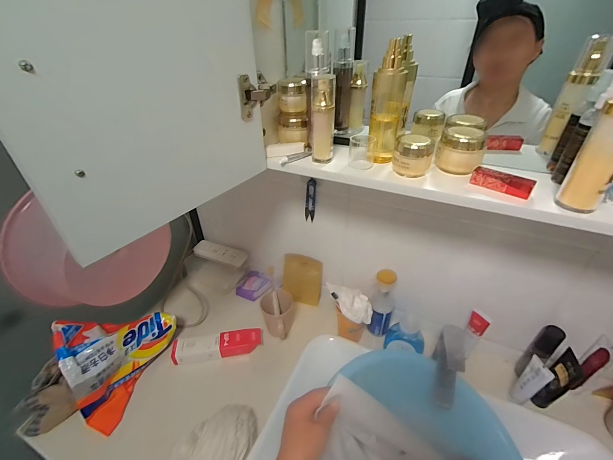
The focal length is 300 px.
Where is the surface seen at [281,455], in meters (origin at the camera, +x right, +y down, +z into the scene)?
(-0.031, 0.278, 0.369)

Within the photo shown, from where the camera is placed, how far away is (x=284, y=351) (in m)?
0.759

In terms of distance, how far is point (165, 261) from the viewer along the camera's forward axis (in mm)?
727

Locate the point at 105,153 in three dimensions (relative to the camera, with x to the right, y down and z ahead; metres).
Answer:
(-0.217, -0.083, 0.323)

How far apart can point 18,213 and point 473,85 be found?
1.261 meters

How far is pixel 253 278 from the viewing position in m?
0.943

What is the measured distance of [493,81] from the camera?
900mm

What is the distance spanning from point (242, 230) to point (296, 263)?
0.668 ft

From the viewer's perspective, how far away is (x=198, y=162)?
42.5 centimetres

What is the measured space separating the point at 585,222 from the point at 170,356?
31.99 inches

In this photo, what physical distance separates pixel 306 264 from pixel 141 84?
60.7 cm

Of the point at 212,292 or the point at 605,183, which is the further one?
the point at 212,292

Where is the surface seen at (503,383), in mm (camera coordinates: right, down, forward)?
(462, 359, 700)

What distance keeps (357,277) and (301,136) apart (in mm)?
402

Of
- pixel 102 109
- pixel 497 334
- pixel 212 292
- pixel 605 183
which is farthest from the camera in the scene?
pixel 212 292

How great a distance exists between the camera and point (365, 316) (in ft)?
2.223

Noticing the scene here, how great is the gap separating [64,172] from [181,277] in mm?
652

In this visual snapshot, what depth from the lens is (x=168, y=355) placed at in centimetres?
73.5

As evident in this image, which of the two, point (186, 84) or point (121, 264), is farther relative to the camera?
point (121, 264)

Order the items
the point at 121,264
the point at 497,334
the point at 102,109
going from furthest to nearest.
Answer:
the point at 497,334 > the point at 121,264 > the point at 102,109

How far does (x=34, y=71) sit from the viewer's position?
9.89 inches

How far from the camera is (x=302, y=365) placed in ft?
2.130

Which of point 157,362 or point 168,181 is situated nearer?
point 168,181
